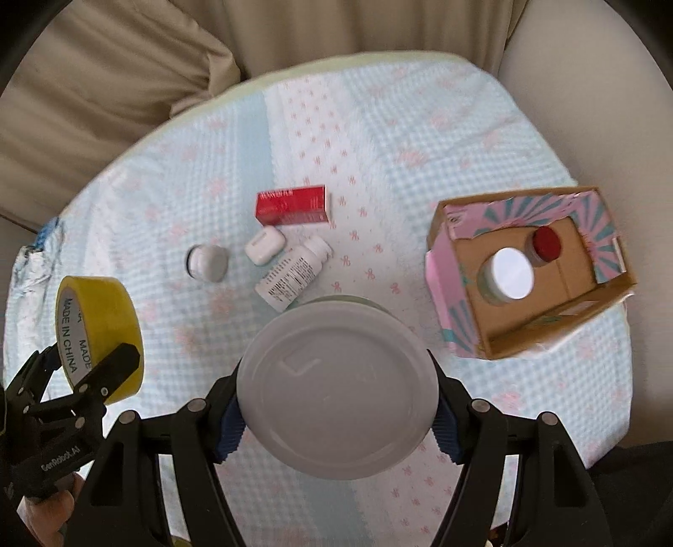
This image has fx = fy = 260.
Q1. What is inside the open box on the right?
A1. Two containers, one with a white lid and one with a dark red lid

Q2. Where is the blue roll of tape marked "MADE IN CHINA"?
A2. At the left, but the roll is yellow, not blue

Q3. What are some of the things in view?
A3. Yellow tape roll, small red box, white bottle, lidded containers, open cardboard box, patterned cloth

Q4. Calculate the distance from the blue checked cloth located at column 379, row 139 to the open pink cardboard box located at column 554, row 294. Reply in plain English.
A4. Estimated: 14.9 inches.

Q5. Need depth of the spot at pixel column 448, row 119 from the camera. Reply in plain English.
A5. 15.2 inches from the camera.

